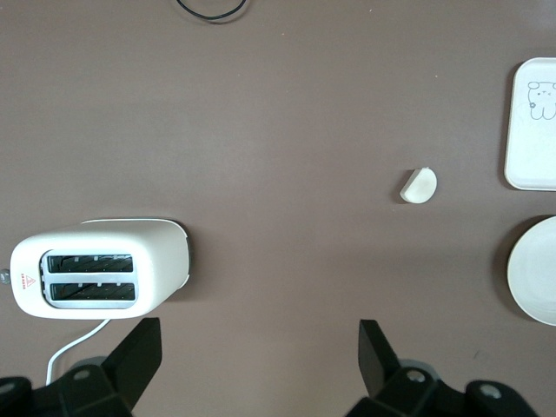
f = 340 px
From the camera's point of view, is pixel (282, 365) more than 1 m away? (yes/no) No.
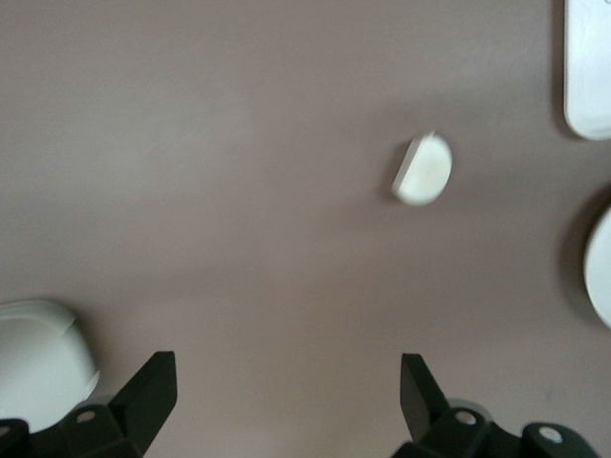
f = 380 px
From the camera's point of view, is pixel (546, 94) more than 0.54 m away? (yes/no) No.
